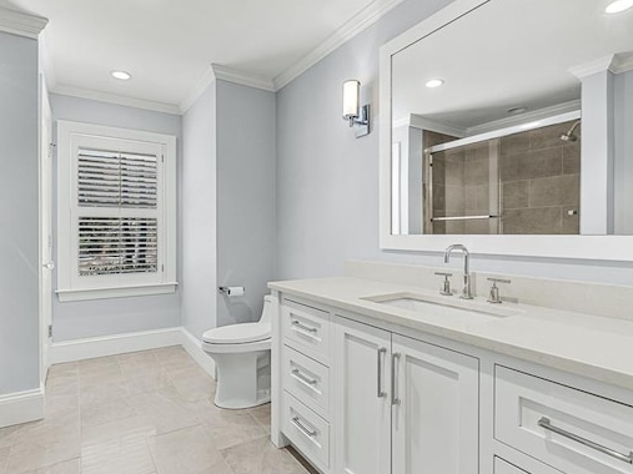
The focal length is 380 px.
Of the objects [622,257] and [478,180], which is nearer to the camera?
[622,257]

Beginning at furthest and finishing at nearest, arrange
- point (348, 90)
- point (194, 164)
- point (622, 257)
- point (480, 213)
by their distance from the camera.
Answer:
point (194, 164)
point (348, 90)
point (480, 213)
point (622, 257)

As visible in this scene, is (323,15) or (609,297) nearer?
(609,297)

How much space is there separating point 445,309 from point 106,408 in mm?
2225

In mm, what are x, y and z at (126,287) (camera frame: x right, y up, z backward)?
(-1832, -487, -3544)

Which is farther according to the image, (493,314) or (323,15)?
(323,15)

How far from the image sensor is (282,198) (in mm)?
3146

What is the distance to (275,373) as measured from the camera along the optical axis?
1998mm

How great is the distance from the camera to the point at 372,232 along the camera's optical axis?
2268mm

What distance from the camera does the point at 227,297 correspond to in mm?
2975

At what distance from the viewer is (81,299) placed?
3351mm

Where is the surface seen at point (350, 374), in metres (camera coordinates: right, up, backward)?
(0.13, -0.55, -1.53)

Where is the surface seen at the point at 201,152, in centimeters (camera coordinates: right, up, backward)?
(-102, 74, -327)

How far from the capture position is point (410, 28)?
2.01 m

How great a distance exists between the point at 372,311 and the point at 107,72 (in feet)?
9.85

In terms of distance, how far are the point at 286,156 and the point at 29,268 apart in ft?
6.39

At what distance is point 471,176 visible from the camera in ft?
5.93

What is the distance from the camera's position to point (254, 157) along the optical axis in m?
3.11

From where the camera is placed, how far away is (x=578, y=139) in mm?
1420

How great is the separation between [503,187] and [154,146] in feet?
10.6

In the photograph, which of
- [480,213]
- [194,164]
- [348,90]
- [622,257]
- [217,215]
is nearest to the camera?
[622,257]

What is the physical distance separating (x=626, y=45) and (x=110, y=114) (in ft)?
12.2

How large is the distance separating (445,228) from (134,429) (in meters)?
2.08
